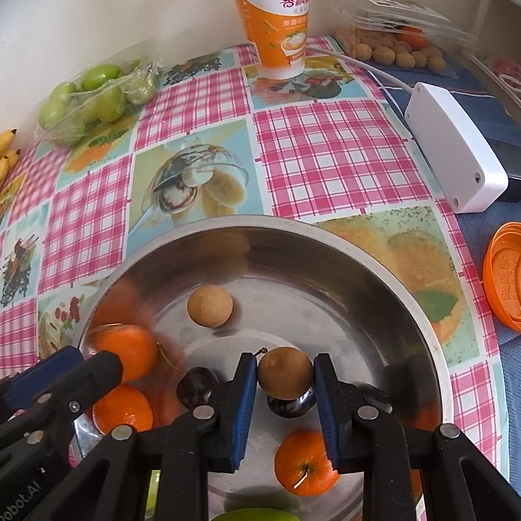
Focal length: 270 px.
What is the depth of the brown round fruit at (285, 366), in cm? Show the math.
Physical span ≈ 2.4 cm
Edges: (285, 346), (285, 400)
Span in pixels = 400 − 346 = 54 px
Depth = focal length × physical span ÷ span in pixels = 270 × 2.4 ÷ 54 = 12.0 cm
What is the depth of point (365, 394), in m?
0.129
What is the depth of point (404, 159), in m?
0.189
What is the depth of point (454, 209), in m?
0.171
